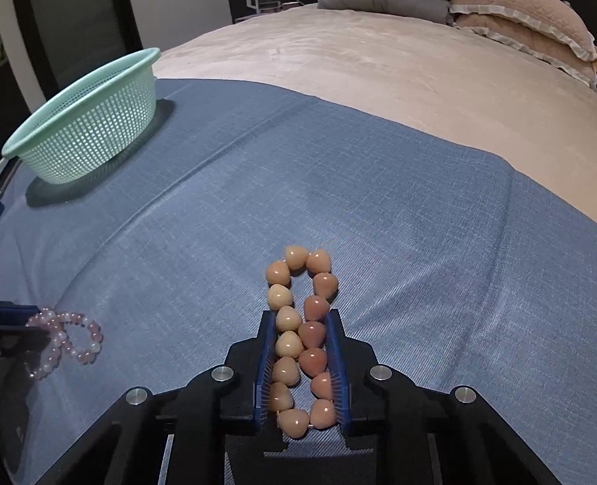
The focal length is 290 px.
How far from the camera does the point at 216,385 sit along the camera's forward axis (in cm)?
7.1

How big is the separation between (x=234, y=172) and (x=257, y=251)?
2.74 inches

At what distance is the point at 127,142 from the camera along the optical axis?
22.8cm

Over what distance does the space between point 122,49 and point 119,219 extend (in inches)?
71.41

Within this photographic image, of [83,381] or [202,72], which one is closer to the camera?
[83,381]

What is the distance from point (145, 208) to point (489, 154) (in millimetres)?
259

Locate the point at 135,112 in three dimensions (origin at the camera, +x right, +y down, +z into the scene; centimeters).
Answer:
(-15.4, -12.5, 21.9)

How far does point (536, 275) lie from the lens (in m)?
0.117

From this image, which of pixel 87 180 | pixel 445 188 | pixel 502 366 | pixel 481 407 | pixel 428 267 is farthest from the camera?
pixel 87 180

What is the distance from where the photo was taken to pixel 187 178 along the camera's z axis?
0.609ft

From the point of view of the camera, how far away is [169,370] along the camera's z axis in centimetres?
10.6

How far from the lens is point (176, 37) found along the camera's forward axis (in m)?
1.432

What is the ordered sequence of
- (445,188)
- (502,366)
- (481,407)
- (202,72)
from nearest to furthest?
1. (481,407)
2. (502,366)
3. (445,188)
4. (202,72)

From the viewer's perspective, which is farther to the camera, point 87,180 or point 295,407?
point 87,180

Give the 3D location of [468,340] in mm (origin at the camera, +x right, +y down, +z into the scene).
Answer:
(76, 43, 104)

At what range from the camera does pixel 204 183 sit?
180 millimetres

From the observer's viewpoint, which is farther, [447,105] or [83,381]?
[447,105]

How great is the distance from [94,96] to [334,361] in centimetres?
24.2

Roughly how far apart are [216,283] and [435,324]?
104 mm

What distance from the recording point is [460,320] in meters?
0.111

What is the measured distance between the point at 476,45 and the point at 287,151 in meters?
0.733

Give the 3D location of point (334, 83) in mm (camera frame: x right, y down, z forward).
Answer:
(38, -169, 268)

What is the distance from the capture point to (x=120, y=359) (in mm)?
109
